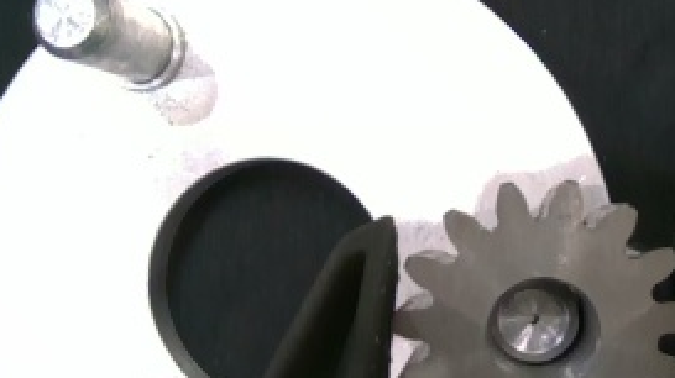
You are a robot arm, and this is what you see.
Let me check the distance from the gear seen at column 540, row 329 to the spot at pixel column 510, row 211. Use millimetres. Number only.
21
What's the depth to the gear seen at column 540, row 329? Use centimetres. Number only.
11.7
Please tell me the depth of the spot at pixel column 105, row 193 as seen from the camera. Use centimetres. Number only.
17.2
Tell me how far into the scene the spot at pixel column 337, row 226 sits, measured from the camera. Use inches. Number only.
6.6
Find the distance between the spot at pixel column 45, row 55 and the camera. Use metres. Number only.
0.177
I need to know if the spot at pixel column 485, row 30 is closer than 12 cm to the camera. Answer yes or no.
No.
